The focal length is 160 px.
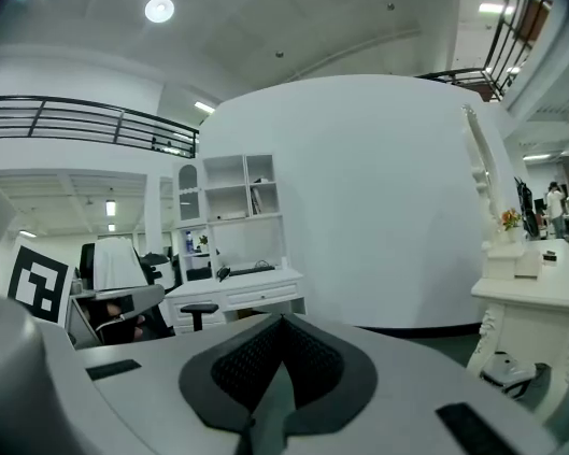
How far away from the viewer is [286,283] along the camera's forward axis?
110.1cm

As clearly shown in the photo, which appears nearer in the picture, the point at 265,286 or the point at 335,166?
the point at 265,286

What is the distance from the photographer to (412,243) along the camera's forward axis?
1135 millimetres

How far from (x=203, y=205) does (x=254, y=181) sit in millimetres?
563

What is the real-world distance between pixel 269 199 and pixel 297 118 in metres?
1.049

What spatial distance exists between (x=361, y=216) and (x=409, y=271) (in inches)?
24.68

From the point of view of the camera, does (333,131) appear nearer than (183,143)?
Yes

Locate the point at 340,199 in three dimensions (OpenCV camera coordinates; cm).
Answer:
(52.4, -26.5, 147.3)

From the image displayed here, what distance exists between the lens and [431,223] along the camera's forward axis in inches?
41.30

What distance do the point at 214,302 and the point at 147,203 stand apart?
215.6 centimetres

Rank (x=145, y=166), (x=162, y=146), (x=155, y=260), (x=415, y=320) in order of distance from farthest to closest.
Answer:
(x=162, y=146) > (x=145, y=166) > (x=155, y=260) > (x=415, y=320)

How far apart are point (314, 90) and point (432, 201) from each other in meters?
1.728

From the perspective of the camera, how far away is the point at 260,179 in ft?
5.144

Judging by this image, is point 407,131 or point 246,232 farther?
point 246,232

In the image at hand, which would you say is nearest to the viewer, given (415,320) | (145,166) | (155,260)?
(415,320)

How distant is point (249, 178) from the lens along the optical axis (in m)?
1.627

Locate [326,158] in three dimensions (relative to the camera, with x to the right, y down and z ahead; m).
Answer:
(0.419, -0.694, 1.545)

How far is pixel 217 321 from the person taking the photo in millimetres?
1020

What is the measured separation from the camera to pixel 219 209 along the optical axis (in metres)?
1.530

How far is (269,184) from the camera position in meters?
1.531

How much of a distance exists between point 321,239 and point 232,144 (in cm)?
196.1

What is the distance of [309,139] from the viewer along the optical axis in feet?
5.396

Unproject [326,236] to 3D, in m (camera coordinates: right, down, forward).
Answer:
(0.406, 0.083, 1.544)
